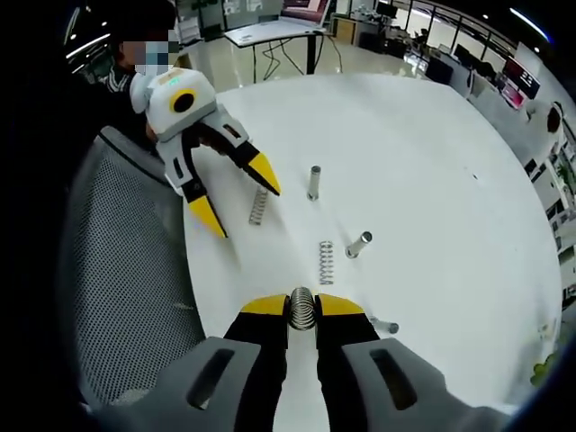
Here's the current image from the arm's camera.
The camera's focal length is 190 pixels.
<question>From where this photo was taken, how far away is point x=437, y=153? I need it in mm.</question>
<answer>Point x=437, y=153 appears at a camera distance of 318 mm.</answer>
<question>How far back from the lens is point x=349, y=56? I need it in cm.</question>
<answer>The estimated depth of point x=349, y=56 from the camera is 223.2 cm.</answer>
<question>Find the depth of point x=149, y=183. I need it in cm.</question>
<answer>The z-distance from the camera to point x=149, y=183 is 22.6 cm.</answer>
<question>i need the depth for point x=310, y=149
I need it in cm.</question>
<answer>The z-distance from the camera to point x=310, y=149 is 31.2 cm.</answer>
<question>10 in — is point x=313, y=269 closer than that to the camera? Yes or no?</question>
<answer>yes</answer>
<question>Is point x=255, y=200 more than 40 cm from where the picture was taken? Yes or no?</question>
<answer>no</answer>
